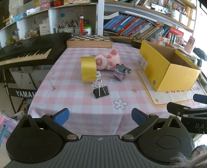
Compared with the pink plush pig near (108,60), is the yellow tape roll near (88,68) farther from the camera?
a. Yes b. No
b. No
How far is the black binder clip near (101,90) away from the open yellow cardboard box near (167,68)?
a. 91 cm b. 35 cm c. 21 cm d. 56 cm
c. 21 cm
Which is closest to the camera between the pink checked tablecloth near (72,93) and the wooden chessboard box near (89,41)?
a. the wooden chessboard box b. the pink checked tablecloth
b. the pink checked tablecloth
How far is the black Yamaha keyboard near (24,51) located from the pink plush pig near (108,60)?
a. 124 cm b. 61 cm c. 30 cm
b. 61 cm
